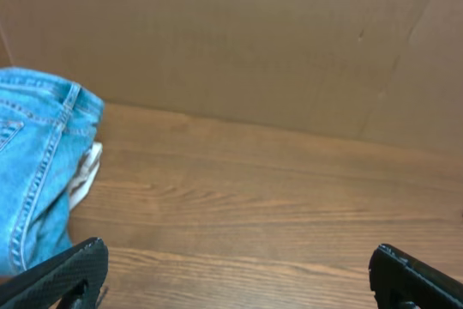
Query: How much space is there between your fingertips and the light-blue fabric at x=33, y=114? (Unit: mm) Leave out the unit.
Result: 396
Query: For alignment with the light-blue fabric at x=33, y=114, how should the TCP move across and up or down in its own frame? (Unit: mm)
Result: 276 to the left, 41 down
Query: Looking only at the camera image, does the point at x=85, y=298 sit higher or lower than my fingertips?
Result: lower
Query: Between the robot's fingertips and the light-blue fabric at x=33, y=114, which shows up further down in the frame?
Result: the robot's fingertips
